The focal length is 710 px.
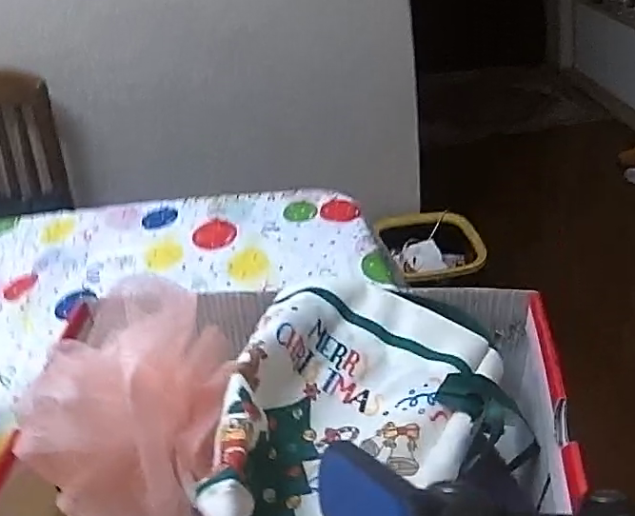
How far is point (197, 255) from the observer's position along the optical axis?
0.626 metres

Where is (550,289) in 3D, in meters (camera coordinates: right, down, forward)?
(0.604, 0.075, 1.751)

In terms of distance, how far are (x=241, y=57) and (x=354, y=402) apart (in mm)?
1094

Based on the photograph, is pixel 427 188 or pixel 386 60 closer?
pixel 386 60

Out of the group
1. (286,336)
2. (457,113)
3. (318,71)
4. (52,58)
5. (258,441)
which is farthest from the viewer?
(457,113)

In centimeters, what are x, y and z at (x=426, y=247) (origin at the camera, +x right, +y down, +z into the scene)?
(22.7, -2.3, 146.4)

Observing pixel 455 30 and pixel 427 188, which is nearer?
pixel 427 188

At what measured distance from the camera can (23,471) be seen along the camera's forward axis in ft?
1.013

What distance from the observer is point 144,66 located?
128.2 cm

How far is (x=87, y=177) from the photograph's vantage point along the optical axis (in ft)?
4.504

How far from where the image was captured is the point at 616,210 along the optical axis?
6.678 ft

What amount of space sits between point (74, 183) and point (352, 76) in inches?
23.60

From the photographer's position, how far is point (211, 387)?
11.79 inches

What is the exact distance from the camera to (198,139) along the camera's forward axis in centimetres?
137.6

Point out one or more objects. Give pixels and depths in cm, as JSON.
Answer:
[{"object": "bag", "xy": [307, 426], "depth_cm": 31.0}, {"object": "pouf", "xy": [135, 417], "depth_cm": 27.8}]

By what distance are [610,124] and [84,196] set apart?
2.026m

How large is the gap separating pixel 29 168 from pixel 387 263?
92.3 cm

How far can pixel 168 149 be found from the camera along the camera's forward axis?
1374 mm
